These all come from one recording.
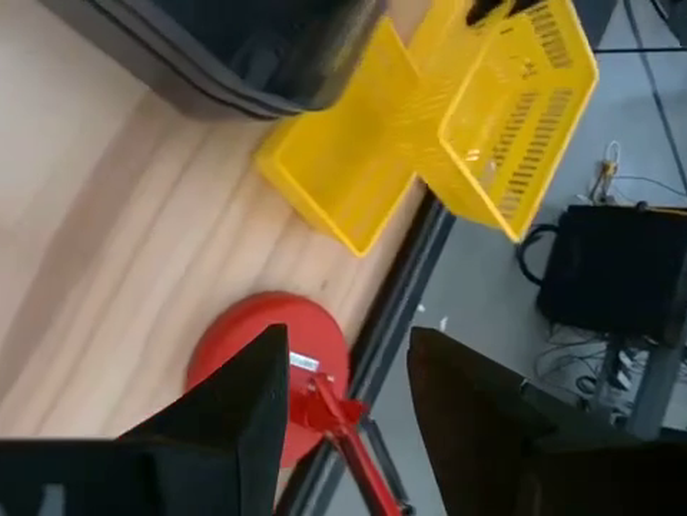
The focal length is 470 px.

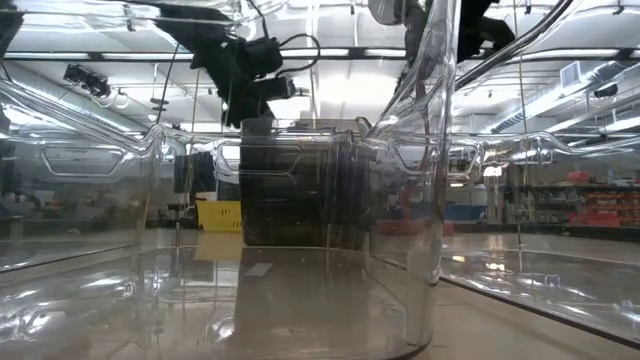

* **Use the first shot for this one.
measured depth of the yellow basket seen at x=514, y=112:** 15.4 in
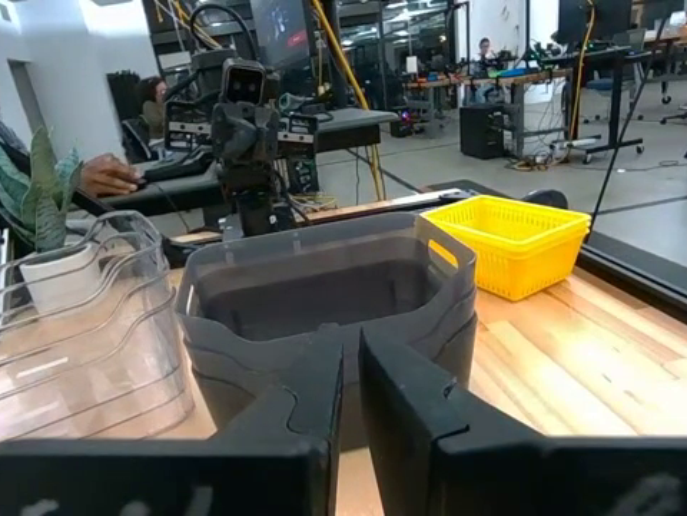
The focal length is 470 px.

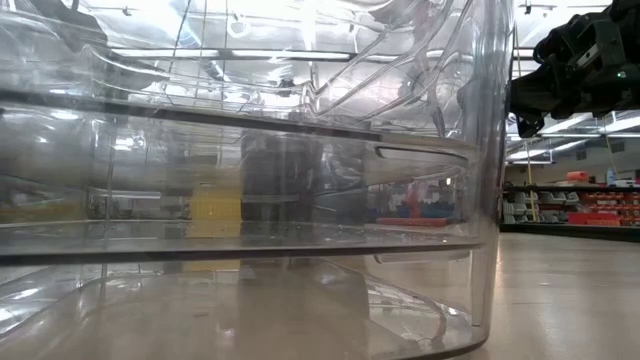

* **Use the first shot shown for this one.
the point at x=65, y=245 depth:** 10.8 in
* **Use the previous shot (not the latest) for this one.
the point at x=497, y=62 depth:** 188.4 in
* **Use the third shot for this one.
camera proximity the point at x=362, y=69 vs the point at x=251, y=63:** The point at x=251, y=63
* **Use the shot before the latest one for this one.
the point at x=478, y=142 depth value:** 204.0 in
